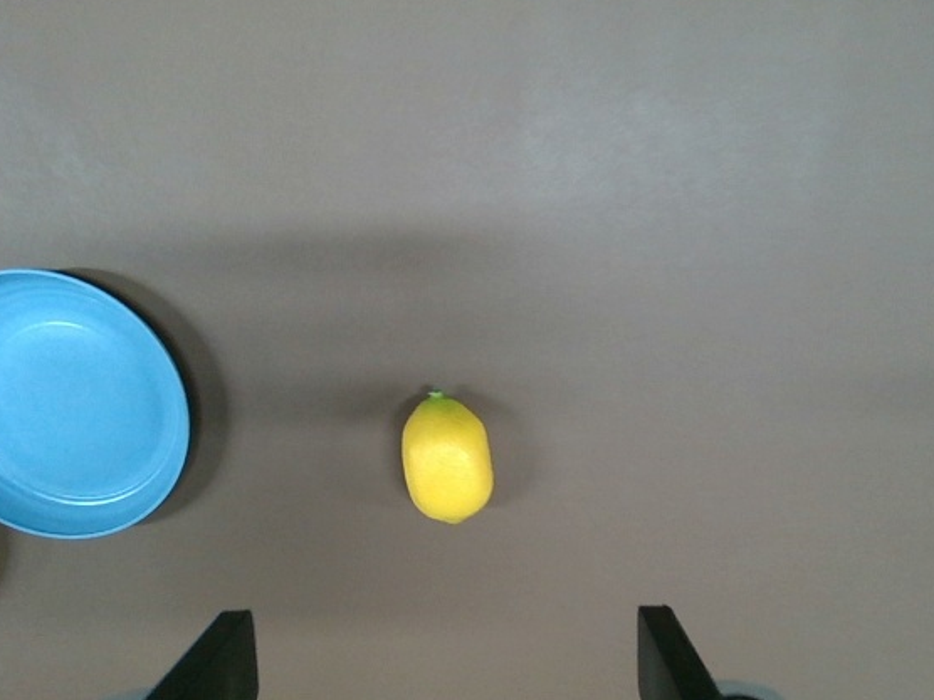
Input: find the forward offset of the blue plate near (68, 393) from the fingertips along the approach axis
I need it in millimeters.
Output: Approx. 310 millimeters.
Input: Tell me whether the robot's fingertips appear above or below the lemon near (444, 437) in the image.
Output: The robot's fingertips appear below the lemon near (444, 437) in the image.
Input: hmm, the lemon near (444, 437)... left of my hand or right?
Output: Left, I think.
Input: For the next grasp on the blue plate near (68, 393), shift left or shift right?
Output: Going by the photo, left.
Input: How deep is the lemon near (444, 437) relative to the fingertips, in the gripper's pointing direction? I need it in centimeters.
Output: Estimated 25.7 centimeters.
